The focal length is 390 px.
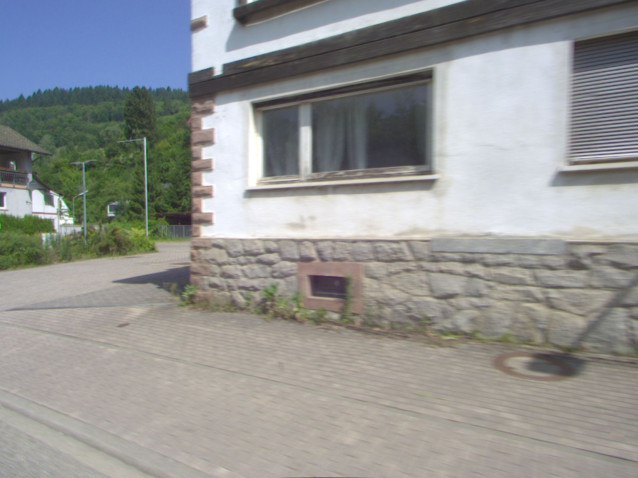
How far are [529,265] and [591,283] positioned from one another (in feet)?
2.05

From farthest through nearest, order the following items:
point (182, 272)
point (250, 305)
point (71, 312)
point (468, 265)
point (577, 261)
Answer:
point (182, 272)
point (71, 312)
point (250, 305)
point (468, 265)
point (577, 261)

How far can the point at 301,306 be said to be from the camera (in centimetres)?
580

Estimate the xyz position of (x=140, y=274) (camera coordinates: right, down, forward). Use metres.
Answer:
(-5.57, 1.05, 12.29)

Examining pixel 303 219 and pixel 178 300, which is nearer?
pixel 303 219

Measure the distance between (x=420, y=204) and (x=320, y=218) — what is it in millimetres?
1509

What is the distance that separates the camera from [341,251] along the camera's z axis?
5.61 m

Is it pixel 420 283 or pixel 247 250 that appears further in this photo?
pixel 247 250

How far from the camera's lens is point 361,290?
5470 millimetres

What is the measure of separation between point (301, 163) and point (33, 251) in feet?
55.9

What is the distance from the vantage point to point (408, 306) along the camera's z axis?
16.9 feet

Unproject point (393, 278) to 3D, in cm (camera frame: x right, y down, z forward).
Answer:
(101, 51, 528)

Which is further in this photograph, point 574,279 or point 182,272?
point 182,272

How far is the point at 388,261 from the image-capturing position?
532cm

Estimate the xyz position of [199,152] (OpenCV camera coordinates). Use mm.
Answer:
(-2112, -1473, 6969)

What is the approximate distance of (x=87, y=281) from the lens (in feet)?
37.6

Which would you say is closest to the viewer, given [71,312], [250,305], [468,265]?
[468,265]

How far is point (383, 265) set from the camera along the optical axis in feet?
17.5

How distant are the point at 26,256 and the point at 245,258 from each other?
630 inches

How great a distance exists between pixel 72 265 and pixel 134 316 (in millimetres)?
11905

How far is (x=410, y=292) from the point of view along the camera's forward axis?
5167mm

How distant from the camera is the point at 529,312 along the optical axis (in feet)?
14.7

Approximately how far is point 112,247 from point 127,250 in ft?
4.50
